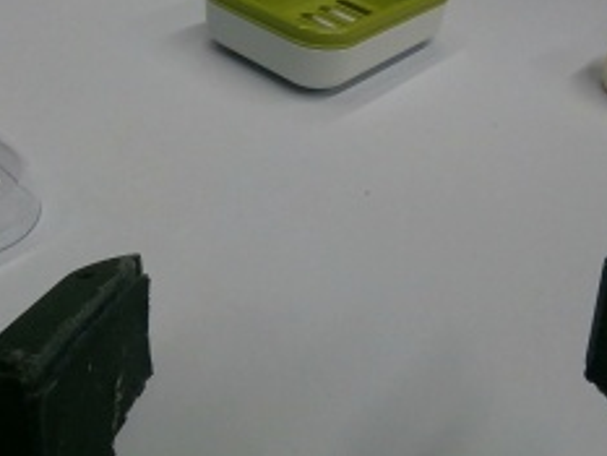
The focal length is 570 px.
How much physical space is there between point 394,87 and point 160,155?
140 mm

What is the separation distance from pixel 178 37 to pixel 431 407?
0.256 meters

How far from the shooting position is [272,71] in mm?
319

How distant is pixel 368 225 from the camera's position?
0.776 feet

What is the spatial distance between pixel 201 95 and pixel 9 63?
0.327 ft

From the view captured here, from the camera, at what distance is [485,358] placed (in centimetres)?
19.4

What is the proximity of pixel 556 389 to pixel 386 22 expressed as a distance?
0.669ft

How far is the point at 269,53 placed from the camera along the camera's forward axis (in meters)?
0.298

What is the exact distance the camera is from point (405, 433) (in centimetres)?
17.1

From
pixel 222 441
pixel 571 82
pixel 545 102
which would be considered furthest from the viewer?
pixel 571 82

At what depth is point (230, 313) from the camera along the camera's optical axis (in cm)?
19.8

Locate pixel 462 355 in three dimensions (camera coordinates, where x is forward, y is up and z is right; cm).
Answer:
(19.4, -4.5, 5.6)

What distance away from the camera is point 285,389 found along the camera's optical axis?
178mm

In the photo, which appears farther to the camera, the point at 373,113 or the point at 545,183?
the point at 373,113

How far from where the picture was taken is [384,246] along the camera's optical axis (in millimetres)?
229

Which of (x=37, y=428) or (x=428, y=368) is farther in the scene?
(x=428, y=368)

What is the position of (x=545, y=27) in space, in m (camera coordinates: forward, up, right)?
(0.405, 0.144, 0.174)

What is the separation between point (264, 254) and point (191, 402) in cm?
6.7

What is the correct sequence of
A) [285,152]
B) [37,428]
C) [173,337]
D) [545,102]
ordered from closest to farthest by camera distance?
[37,428] < [173,337] < [285,152] < [545,102]

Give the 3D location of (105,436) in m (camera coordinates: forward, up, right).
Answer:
(0.079, -0.029, -0.028)

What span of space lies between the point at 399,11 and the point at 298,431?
0.232 m

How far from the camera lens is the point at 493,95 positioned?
0.326 m

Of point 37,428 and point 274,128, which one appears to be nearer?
point 37,428
